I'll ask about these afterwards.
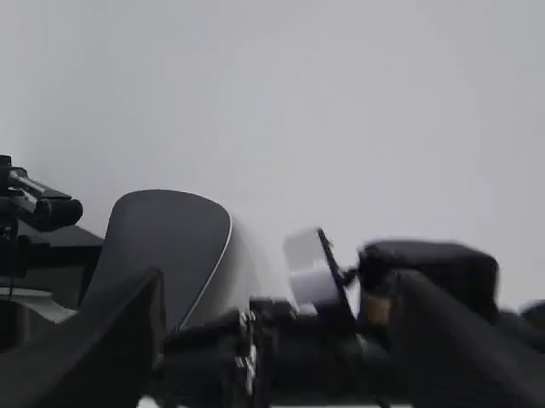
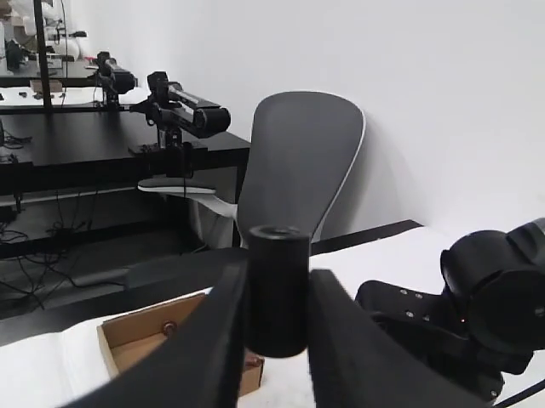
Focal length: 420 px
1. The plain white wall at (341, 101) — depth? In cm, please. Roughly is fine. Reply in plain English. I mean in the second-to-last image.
The camera is 88 centimeters from the plain white wall at (341, 101).
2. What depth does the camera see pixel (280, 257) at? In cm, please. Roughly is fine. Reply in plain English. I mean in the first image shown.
Roughly 98 centimeters.
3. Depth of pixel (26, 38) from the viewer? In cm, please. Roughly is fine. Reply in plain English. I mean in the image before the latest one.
It's 159 centimeters away.
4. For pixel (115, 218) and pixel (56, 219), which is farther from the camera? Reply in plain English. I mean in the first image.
The more distant is pixel (115, 218).
